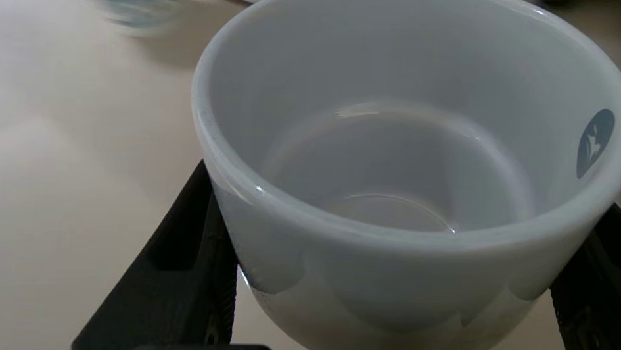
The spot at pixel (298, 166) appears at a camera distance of 12.9 cm.
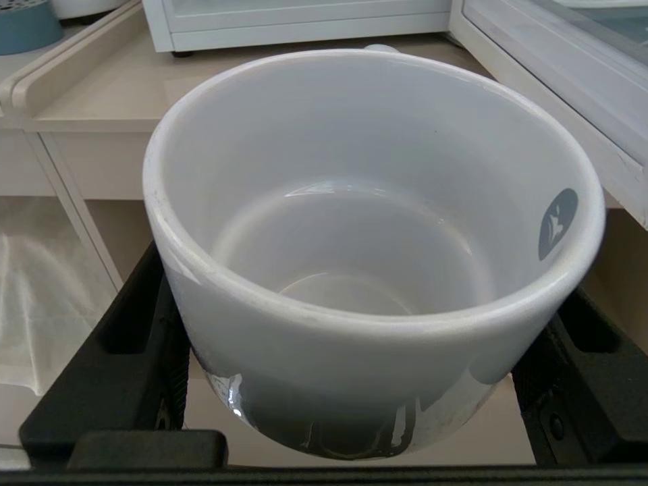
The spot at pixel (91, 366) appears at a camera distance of 7.3 cm.
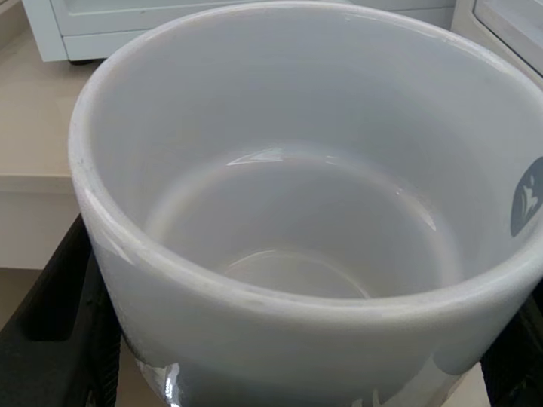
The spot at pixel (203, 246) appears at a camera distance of 12.9 cm.
